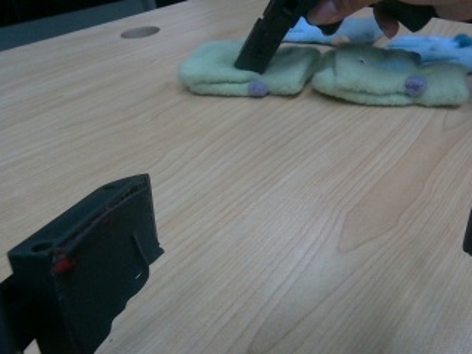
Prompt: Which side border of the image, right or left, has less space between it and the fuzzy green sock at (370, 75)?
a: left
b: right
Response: b

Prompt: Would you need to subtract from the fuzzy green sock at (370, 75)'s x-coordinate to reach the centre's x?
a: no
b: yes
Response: b

